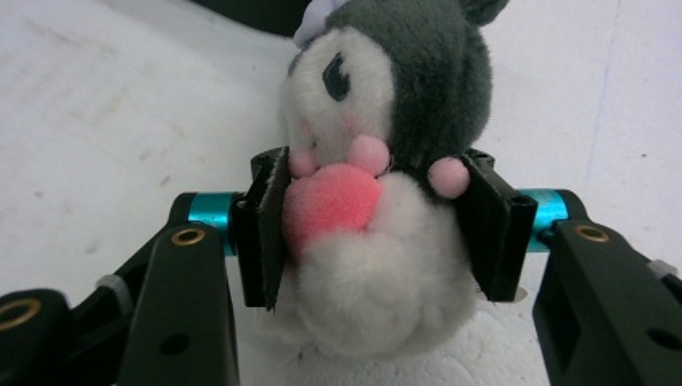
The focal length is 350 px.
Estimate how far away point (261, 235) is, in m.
0.078
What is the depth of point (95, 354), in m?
0.058
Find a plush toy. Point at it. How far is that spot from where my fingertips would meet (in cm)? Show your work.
Where the fingertips would meet: at (368, 213), depth ≈ 11.2 cm
Plush toy: at (386, 86), depth ≈ 8.9 cm
Forward = object depth - fingertip depth = 8.9 - 11.2 = -2.3 cm
Right of the fingertips ≈ 0.3 cm
Down from the fingertips ≈ -3.4 cm
Straight-line distance = √(forward² + right² + down²) = √((-2.3)² + 0.3² + (-3.4)²) = 4.1 cm
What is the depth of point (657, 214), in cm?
13.5
